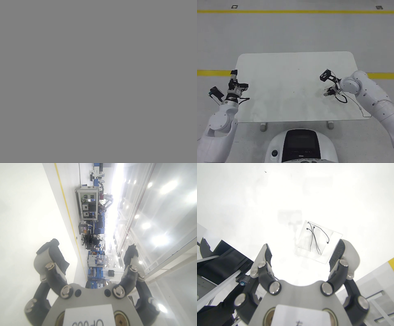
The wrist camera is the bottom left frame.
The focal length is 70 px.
> Tell me the distance between the camera and the table at (30, 209). No need to be exact.
Estimated at 0.3 m.
> Give an estimate of the distance between the spot at pixel (80, 212) and the table at (30, 209). No need to be exact.
About 3.4 m apart.
> How distant is the spot at pixel (145, 211) from the spot at pixel (156, 269)? No need to be exact.
About 3.3 m.
